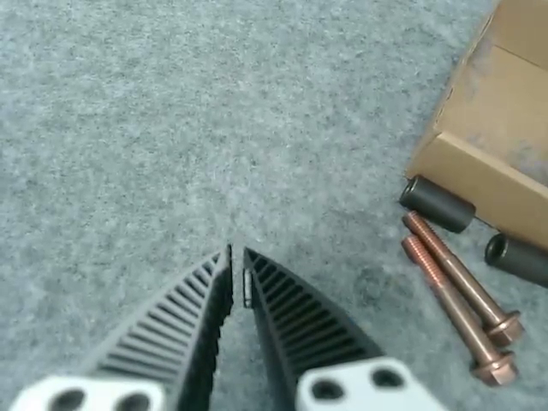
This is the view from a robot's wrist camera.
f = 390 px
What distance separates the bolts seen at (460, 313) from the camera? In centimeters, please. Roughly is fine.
About 17 centimeters
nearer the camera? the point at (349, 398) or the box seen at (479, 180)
The point at (349, 398)
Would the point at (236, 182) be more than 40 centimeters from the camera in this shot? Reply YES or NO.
NO
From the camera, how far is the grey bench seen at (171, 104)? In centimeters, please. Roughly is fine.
About 21 centimeters
